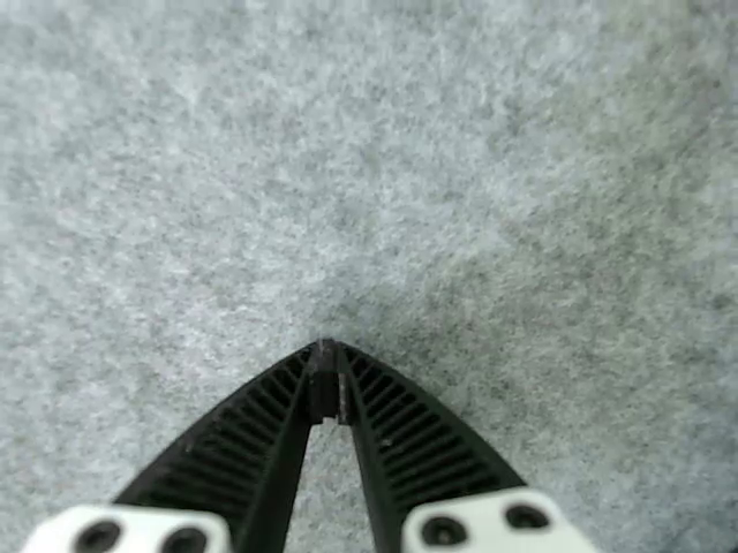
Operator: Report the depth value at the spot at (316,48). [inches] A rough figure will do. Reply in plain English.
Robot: 4 inches.
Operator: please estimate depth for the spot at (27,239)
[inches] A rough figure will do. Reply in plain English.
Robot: Estimated at 4 inches.
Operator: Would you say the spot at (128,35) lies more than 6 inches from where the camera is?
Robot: No
